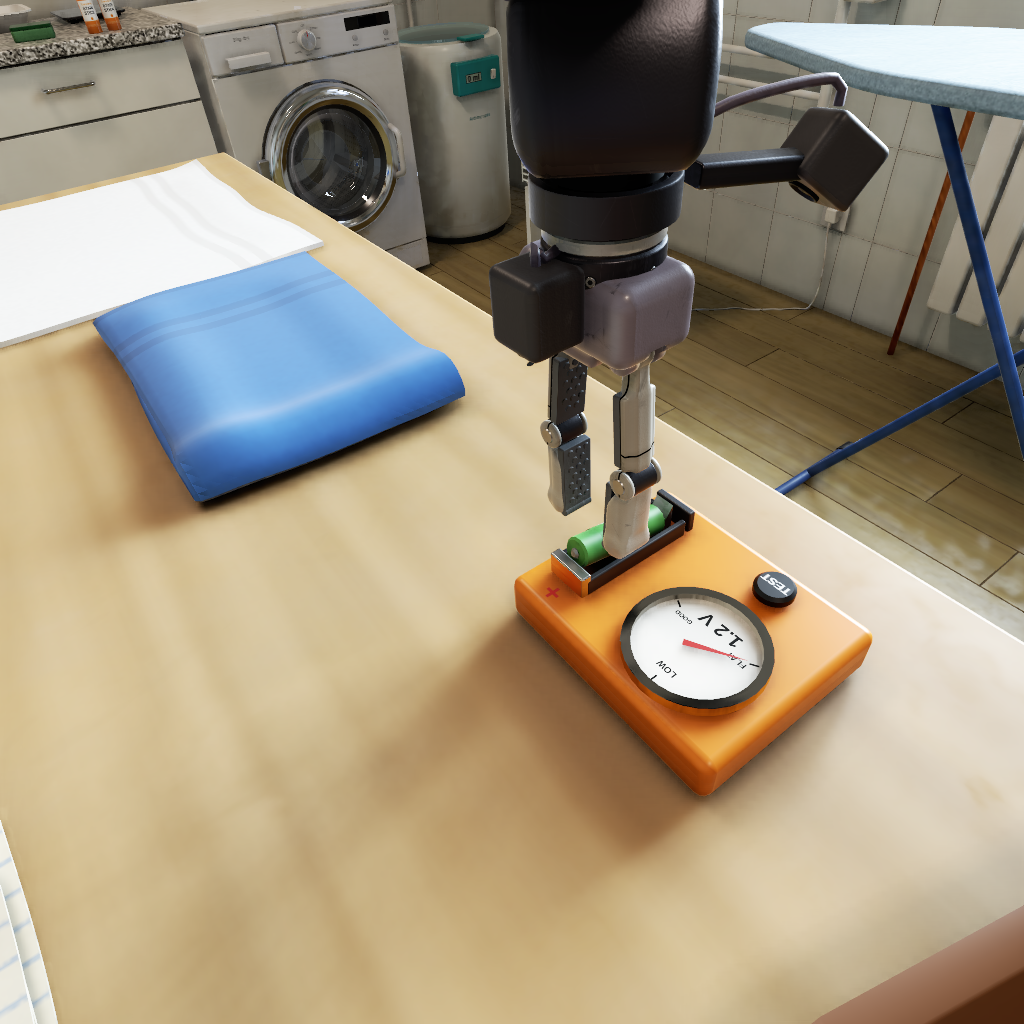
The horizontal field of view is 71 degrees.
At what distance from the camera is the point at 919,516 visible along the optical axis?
1.58 m

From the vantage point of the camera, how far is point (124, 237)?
72.8 centimetres

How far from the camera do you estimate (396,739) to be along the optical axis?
0.29 meters

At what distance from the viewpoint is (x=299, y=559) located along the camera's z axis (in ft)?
1.23

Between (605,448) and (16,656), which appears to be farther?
(605,448)

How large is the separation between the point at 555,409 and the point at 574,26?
132 millimetres

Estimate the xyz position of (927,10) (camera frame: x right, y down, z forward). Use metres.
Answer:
(0.992, -1.197, 1.702)

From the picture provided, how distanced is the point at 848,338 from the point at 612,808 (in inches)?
87.15

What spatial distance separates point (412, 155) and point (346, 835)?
2.57 meters

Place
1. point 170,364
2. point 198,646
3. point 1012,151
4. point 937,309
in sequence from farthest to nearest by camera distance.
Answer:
point 937,309 > point 1012,151 > point 170,364 > point 198,646

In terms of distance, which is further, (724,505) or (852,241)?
(852,241)

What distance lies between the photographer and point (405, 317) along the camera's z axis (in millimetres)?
569

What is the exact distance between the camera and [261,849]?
0.863 feet

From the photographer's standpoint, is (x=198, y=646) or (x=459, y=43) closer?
(x=198, y=646)

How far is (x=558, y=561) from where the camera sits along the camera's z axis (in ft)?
1.03

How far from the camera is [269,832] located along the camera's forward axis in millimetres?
268

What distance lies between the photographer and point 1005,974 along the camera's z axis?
0.19m

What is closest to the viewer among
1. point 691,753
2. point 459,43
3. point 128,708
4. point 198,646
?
point 691,753

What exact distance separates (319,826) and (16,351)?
502mm

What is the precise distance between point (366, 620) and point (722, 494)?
0.20 metres

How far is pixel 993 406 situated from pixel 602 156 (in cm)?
208.3

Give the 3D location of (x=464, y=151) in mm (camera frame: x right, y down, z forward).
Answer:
(-174, -1323, 2616)

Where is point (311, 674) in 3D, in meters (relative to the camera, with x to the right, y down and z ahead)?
(-0.090, 0.073, 0.320)
